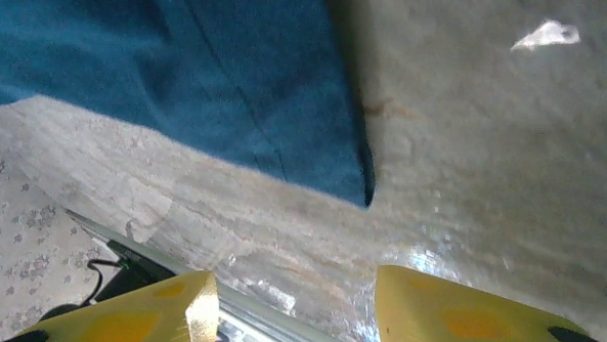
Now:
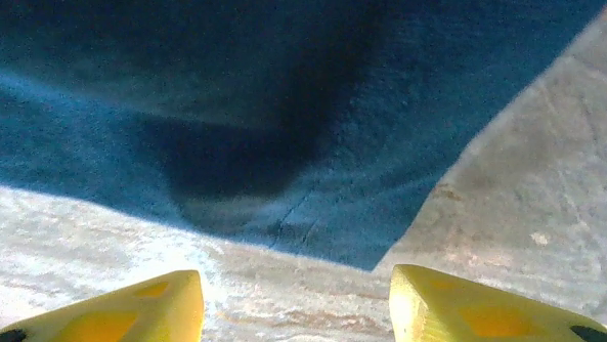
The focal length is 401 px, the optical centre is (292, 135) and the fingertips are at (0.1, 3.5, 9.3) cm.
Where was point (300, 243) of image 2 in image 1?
[282, 171]
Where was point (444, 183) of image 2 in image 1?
[389, 98]
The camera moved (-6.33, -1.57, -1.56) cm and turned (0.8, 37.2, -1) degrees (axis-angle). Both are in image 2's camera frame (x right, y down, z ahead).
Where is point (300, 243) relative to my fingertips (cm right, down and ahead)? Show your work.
In image 1: (282, 171)
Lens distortion: small
Corrected for the turn = (282, 171) rotated by (-0.8, -37.2, 1) degrees = (-30, 185)
Shift in x = -30 - 300 = -330 px
Pixels from centre = -30 - 292 = -322 px
Depth = (focal length × move right - pixels from centre × move ahead) / shift = (401 × (-6.33) - (-322) × (-1.56)) / (-330) = (-2538.33 - 502.32) / (-330) = -3040.65 / (-330) = 9.2 cm
Right of the camera = (x - centre x) × depth / focal length = (300 - 292) × 9.2 / 401 = 0.2 cm
Down from the camera = (y - centre y) × depth / focal length = (243 - 135) × 9.2 / 401 = 2.5 cm
Offset = (right, down, depth) - fingertips = (0.2, 2.5, 9.2) - (0.1, 3.5, 9.3) = (0.1, -1.0, -0.1) cm
If I closed now, would that point be between the fingertips? maybe
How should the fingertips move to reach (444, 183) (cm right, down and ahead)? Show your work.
In image 1: (389, 98)
Lens distortion: small
Corrected for the turn = (389, 98) rotated by (-0.8, -37.2, 1) degrees = (118, 101)
Shift in x = 118 - 444 = -326 px
Pixels from centre = 118 - 292 = -174 px
Depth = (focal length × move right - pixels from centre × move ahead) / shift = (401 × (-6.33) - (-174) × (-1.56)) / (-326) = (-2538.33 - 271.44) / (-326) = -2809.77 / (-326) = 8.6 cm
Right of the camera = (x - centre x) × depth / focal length = (444 - 292) × 8.6 / 401 = 3.3 cm
Down from the camera = (y - centre y) × depth / focal length = (183 - 135) × 8.6 / 401 = 1.0 cm
Offset = (right, down, depth) - fingertips = (3.3, 1.0, 8.6) - (0.1, 3.5, 9.3) = (3.2, -2.5, -0.7) cm
If I closed now, would that point be between the fingertips? no
